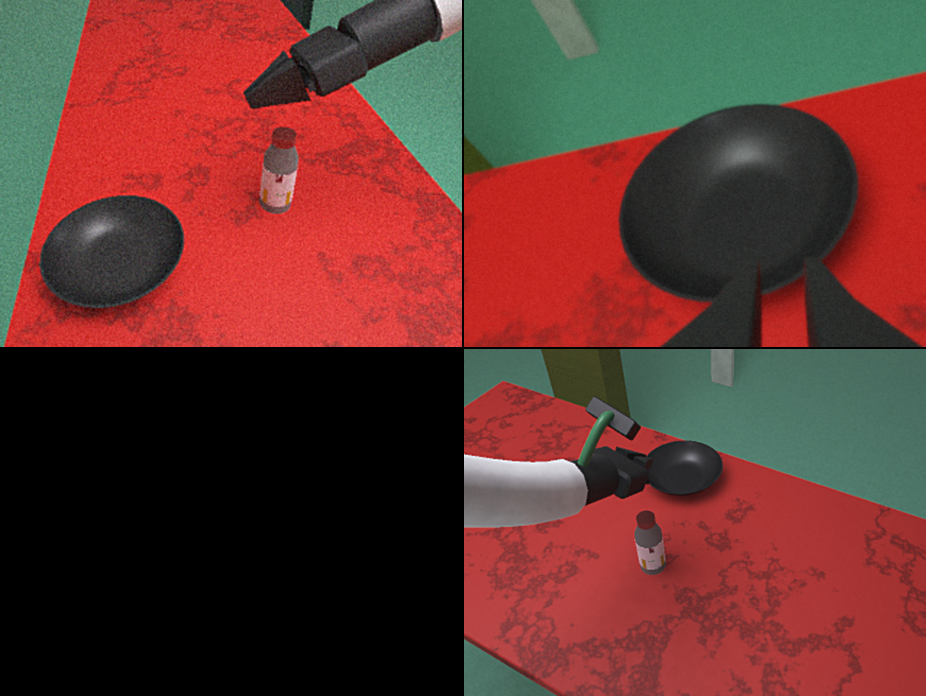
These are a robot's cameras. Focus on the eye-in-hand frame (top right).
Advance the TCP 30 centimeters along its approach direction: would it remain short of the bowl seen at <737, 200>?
no
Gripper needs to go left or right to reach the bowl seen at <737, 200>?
left
